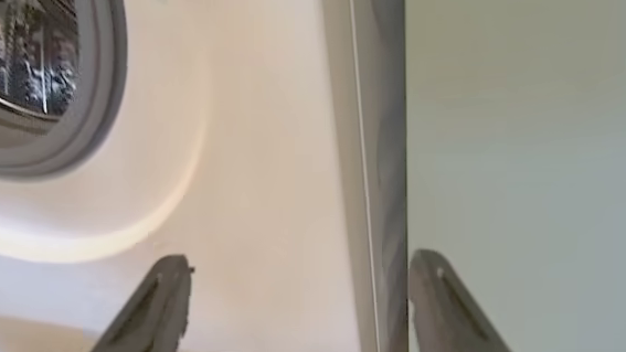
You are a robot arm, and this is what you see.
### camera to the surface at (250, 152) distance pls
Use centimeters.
32.6 centimeters or so.

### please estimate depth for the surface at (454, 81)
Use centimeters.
That's 27.1 centimeters.

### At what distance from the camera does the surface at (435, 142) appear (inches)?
Estimated at 11.6 inches.

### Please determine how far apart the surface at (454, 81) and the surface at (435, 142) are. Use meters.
I'd say 0.038 meters.

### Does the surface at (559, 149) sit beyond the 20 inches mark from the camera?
Nope.

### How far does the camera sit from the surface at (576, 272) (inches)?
Somewhere near 12.6 inches.

